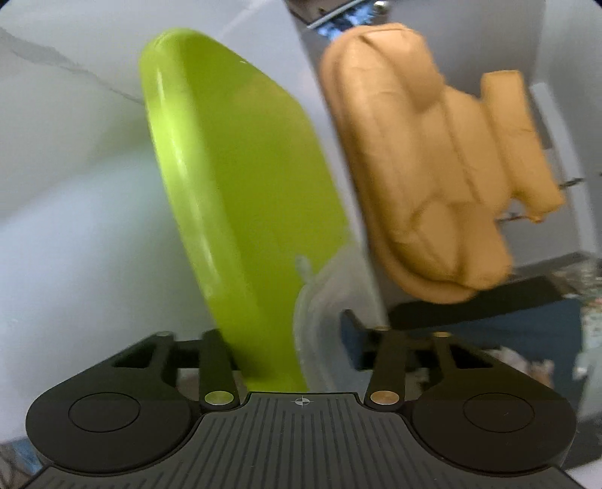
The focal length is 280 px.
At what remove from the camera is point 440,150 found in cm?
82.0

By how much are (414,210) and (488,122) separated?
786mm

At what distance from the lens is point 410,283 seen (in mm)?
593

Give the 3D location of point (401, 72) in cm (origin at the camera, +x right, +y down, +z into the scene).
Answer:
(24.2, -43.2, 54.6)

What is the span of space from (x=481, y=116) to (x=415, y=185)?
0.721m

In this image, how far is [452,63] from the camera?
207.7cm

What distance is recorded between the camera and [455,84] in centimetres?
236.9

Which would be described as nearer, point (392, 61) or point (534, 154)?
point (392, 61)

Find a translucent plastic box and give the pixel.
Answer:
(320,319)

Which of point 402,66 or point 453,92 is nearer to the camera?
point 402,66

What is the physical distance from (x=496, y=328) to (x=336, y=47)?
1032 millimetres

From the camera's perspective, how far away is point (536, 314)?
0.745 metres

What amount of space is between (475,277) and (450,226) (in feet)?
0.428

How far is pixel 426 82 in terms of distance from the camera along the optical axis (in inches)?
24.71

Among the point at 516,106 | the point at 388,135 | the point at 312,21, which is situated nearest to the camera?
the point at 388,135

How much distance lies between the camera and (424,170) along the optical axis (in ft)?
1.700

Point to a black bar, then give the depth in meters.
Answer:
(470, 308), 0.931 meters

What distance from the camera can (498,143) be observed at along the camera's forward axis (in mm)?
863

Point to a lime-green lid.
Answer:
(241,195)

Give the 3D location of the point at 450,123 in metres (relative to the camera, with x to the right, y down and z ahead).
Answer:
(0.527, -0.454, 0.820)
